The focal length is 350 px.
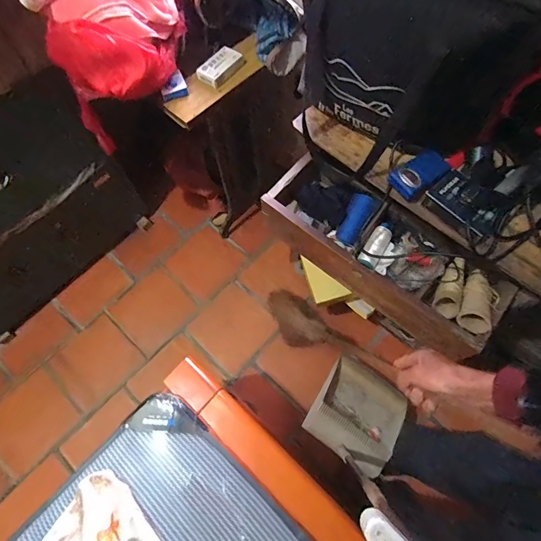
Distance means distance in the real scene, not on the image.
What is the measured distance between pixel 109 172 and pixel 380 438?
1.421 meters

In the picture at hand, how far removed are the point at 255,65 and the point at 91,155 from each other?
80.8 cm

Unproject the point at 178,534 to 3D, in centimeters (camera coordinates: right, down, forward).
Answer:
(-18.1, 52.1, 69.6)

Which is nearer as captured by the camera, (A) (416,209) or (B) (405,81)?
(B) (405,81)

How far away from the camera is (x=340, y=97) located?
68.6cm

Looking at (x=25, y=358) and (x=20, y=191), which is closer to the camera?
(x=20, y=191)

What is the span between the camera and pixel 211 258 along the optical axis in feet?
5.237

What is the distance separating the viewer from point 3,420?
1.374 metres

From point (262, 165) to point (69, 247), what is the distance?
897 millimetres

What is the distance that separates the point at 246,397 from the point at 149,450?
2.031ft

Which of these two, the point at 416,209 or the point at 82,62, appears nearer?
the point at 416,209

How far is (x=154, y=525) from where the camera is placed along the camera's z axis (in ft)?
2.294

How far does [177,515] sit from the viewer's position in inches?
27.96

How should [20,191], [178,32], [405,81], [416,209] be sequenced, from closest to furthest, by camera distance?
[405,81]
[416,209]
[178,32]
[20,191]

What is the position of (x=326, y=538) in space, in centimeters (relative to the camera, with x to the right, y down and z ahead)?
(11.1, 53.0, 69.6)

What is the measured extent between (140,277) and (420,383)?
1.349 metres

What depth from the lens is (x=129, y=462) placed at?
2.458 ft

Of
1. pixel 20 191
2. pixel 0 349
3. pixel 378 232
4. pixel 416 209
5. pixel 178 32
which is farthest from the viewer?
pixel 0 349

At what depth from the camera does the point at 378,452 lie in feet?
3.287

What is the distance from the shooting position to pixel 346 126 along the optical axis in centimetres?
77.1

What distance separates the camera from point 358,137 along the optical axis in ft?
2.496

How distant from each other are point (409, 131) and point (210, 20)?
0.690 meters

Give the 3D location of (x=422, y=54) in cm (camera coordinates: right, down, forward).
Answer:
(23.5, -33.4, 54.4)
